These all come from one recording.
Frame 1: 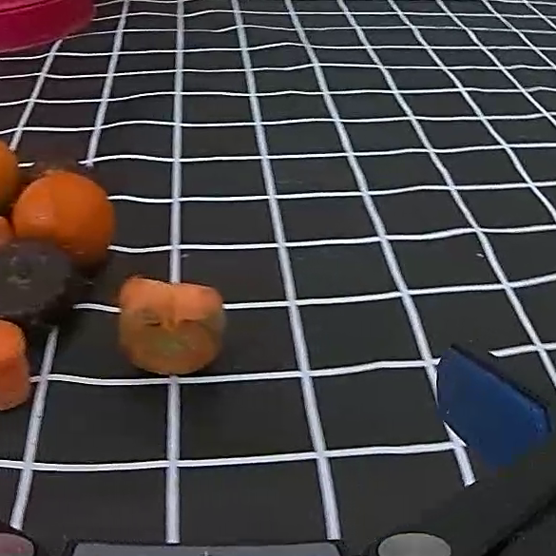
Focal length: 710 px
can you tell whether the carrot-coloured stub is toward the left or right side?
left

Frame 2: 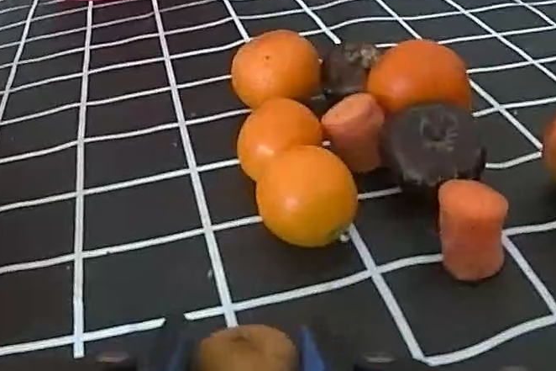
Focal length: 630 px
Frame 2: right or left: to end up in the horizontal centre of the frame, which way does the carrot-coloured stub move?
left

